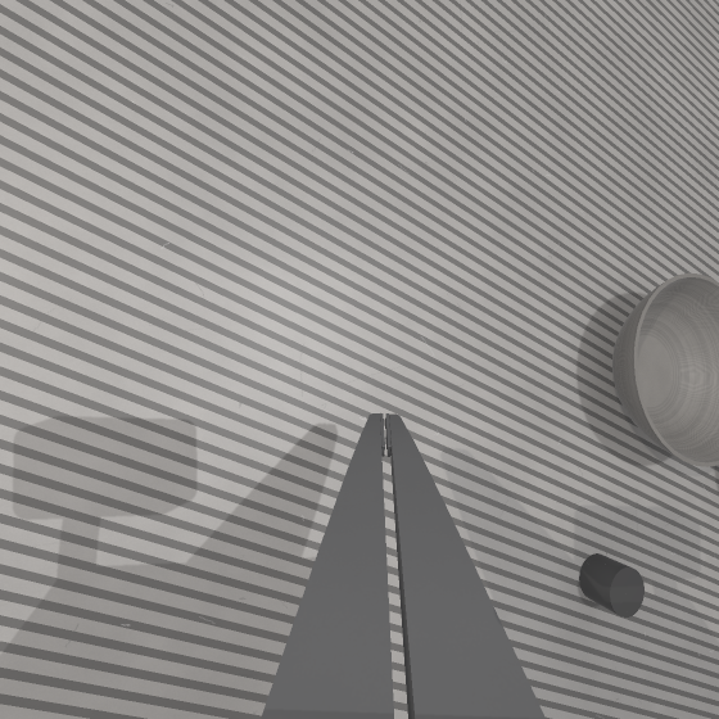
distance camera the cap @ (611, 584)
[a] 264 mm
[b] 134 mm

a

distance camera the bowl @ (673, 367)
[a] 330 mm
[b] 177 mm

a

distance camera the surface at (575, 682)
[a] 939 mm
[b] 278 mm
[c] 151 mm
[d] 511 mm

b

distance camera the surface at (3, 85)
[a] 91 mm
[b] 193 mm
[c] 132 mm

b

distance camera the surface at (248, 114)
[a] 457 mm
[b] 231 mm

b

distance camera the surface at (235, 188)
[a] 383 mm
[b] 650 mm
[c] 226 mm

c

